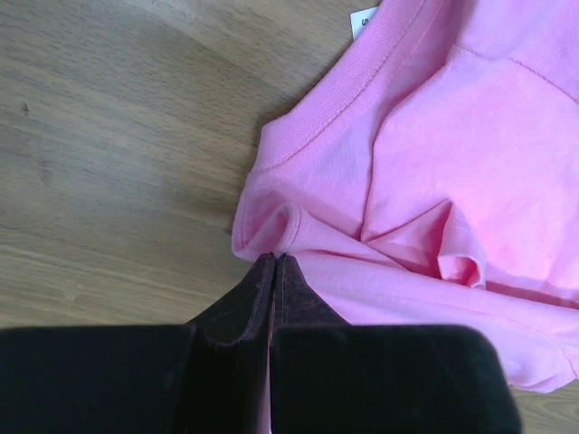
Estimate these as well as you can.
The camera is separated from the collar @ (316, 99) by 5.9 inches.
Along the camera's viewing axis, pixel (120, 66) is 5.3 inches out.
The straight-line distance between pixel (455, 298) and the collar @ (316, 99) is 5.3 inches.
Subtracting the depth of pixel (33, 97) from that of pixel (521, 187) gives 2.1 inches.
From the lens, pixel (222, 282) is about 7.3 inches away.
Between pixel (455, 298) and pixel (383, 19), the lens is nearest to pixel (383, 19).
Looking through the camera, pixel (425, 188) is about 6.8 inches away.
From pixel (521, 187) to pixel (222, 282) it is 6.6 inches.
